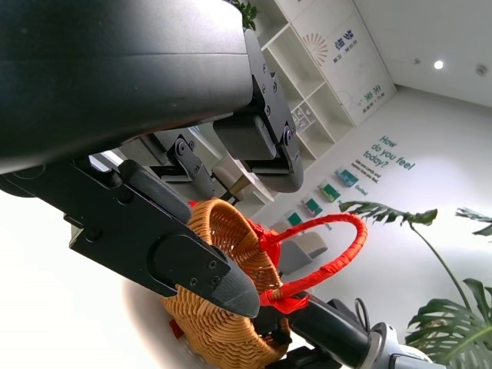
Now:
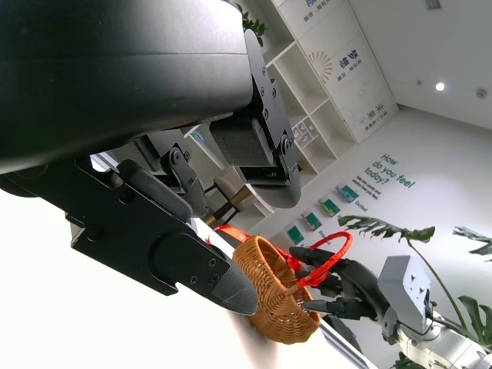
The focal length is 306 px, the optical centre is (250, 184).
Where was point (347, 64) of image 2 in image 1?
[343, 46]
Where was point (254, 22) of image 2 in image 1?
[246, 5]
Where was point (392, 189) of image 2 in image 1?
[392, 172]
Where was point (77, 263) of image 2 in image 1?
[61, 288]
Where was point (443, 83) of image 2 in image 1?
[441, 61]
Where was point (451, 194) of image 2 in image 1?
[452, 175]
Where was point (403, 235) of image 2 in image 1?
[405, 219]
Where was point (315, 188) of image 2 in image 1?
[314, 174]
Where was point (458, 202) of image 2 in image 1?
[459, 182]
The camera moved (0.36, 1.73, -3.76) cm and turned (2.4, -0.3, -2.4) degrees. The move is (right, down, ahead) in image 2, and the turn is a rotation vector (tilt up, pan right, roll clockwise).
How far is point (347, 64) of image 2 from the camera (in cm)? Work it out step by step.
Same point in image 1: (343, 46)
Lens distortion: small
With the camera's turn undone = (343, 46) rotated by (-2.4, 0.3, 2.4) degrees = (348, 65)
Disparity in x = 348 - 347 = 1 px, too small to triangulate
Depth ~ 365.5 cm
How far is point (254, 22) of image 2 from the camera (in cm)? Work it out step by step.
Same point in image 1: (246, 5)
Lens distortion: small
With the camera's turn undone = (246, 5) rotated by (-2.4, 0.3, 2.4) degrees = (255, 22)
Disparity in x = 255 - 254 = 1 px, too small to triangulate
Depth ~ 356.8 cm
